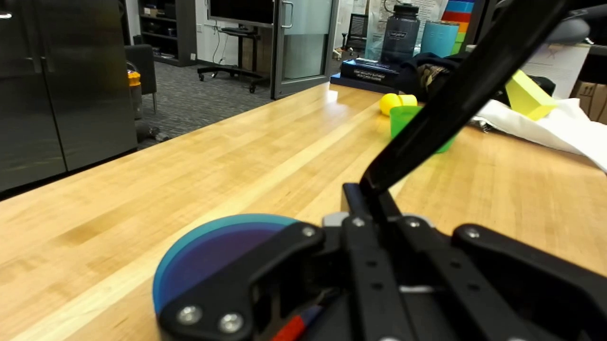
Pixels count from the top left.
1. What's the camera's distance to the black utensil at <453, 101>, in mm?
105 mm
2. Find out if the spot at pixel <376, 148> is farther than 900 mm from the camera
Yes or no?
no
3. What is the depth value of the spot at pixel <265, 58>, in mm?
4767 mm
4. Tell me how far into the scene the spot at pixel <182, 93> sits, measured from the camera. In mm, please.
4259 mm
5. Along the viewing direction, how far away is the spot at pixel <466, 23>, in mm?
1002 mm
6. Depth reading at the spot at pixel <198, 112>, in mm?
3650 mm
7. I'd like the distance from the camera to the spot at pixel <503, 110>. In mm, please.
675 mm
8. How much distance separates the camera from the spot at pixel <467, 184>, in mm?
480 mm
